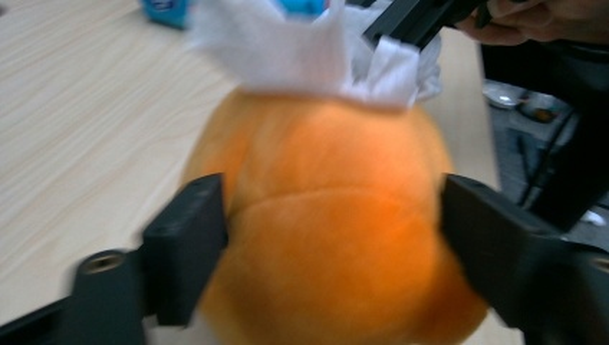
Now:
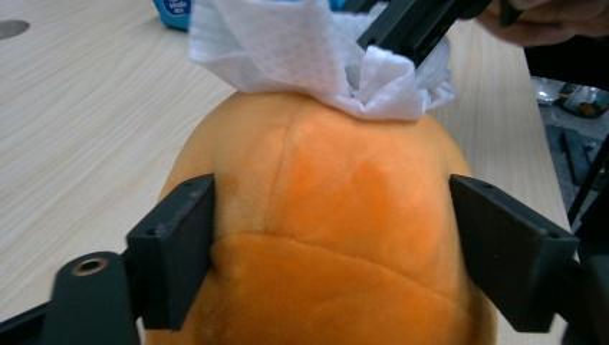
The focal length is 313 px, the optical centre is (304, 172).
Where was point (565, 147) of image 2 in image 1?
[521, 149]
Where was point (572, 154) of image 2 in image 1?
[527, 155]
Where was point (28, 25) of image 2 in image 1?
[3, 10]
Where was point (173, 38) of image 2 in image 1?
[156, 31]
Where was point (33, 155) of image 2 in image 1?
[21, 141]
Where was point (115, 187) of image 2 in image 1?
[106, 172]
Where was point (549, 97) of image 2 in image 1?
[510, 101]
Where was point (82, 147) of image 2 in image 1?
[71, 134]
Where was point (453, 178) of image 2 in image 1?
on the gripper
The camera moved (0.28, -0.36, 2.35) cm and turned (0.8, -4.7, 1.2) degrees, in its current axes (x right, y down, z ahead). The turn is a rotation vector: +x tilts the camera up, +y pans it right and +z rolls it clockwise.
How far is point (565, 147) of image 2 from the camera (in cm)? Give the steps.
Same point in image 1: (521, 149)
Lens distortion: small
Corrected for the turn = (521, 149) rotated by (-0.8, 4.7, -1.2) degrees = (561, 147)
Disparity in x = 561 - 565 = -4 px, too small to triangulate
Depth by eye ≈ 117.3 cm
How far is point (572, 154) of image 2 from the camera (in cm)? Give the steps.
Same point in image 1: (527, 155)
Lens distortion: small
Corrected for the turn = (527, 155) rotated by (-0.8, 4.7, -1.2) degrees = (568, 153)
Disparity in x = 568 - 572 = -4 px, too small to triangulate
Depth by eye ≈ 113.6 cm
